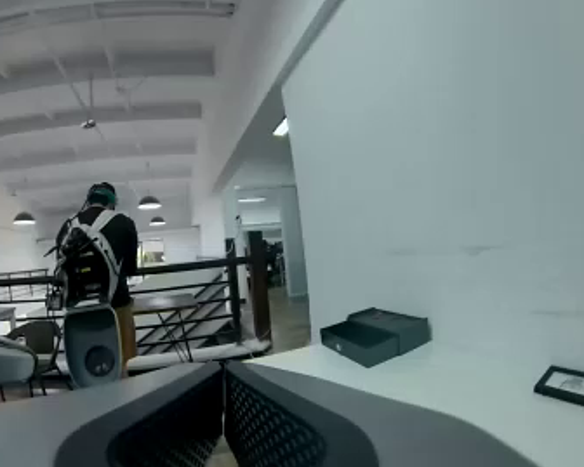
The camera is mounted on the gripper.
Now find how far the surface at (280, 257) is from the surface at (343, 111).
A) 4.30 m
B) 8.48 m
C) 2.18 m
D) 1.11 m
A) 4.30 m
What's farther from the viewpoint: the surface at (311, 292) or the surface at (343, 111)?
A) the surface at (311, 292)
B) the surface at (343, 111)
A) the surface at (311, 292)
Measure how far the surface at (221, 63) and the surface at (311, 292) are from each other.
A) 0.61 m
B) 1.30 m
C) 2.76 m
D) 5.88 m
C) 2.76 m
